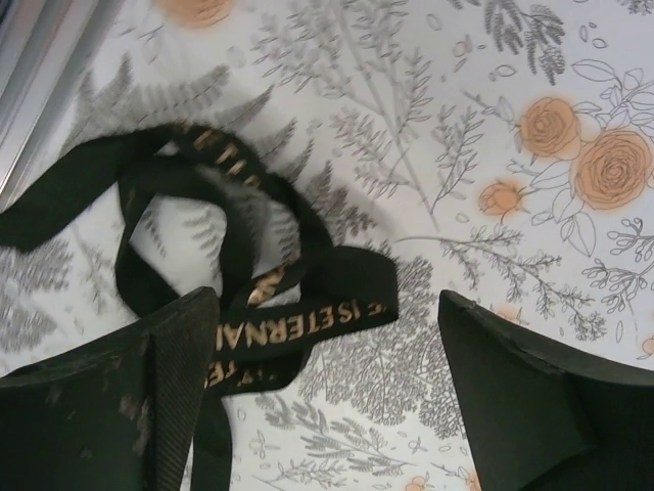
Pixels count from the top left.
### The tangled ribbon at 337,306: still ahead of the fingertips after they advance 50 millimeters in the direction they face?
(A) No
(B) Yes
(A) No

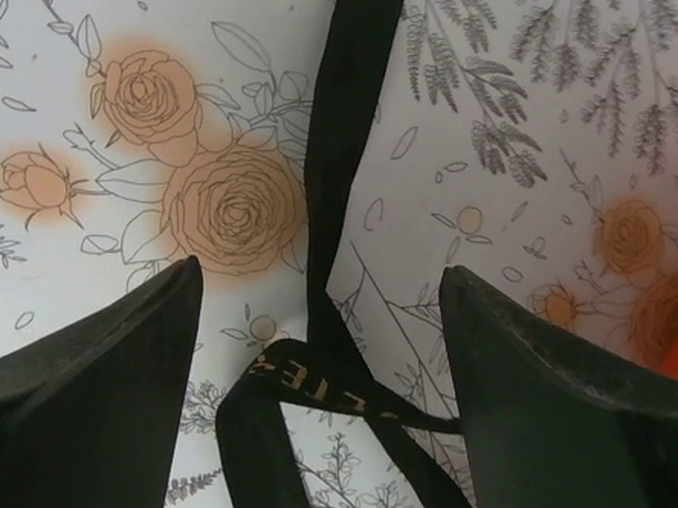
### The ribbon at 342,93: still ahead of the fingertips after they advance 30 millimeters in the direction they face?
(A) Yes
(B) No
(A) Yes

